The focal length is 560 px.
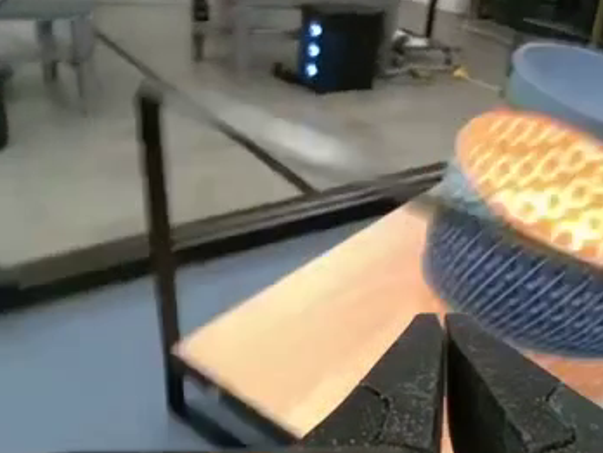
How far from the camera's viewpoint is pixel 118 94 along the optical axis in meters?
3.127

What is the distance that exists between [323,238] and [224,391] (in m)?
0.229

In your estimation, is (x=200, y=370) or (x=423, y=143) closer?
(x=200, y=370)

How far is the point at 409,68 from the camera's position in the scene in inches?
143.78

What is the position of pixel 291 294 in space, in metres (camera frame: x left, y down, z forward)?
(0.005, 0.042, 0.349)

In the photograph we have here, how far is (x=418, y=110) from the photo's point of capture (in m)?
3.180

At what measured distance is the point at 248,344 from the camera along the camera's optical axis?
307 mm

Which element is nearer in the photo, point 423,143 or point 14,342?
point 14,342

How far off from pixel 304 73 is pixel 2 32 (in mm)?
1431

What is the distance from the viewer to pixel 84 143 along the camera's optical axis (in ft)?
8.682

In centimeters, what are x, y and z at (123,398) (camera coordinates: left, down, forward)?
(10.0, 9.9, 33.7)

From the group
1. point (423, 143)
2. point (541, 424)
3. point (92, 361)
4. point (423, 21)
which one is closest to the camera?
point (541, 424)

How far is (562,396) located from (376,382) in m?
0.024

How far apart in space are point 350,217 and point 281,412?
0.266 meters

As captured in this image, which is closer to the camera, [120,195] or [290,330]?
[290,330]

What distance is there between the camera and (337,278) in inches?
14.37

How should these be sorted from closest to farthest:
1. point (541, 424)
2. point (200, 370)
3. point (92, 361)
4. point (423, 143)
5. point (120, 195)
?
point (541, 424)
point (200, 370)
point (92, 361)
point (120, 195)
point (423, 143)

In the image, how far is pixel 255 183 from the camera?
2.255m

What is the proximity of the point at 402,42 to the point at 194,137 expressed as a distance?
1823 millimetres

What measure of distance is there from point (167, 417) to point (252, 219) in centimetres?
19.9

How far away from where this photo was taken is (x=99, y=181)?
2.344 metres

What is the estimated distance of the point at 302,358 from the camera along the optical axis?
0.979 ft

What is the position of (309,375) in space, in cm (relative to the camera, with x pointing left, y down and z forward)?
(-0.5, 7.6, 28.7)
